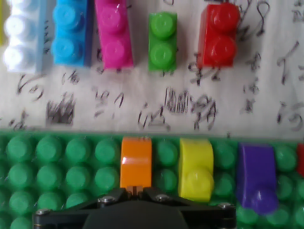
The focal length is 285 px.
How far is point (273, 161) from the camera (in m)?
0.297
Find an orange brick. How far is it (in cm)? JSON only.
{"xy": [136, 161], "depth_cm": 29.5}
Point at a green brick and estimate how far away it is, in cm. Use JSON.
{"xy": [162, 39], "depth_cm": 30.2}
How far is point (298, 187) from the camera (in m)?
0.310
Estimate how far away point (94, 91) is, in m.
0.336
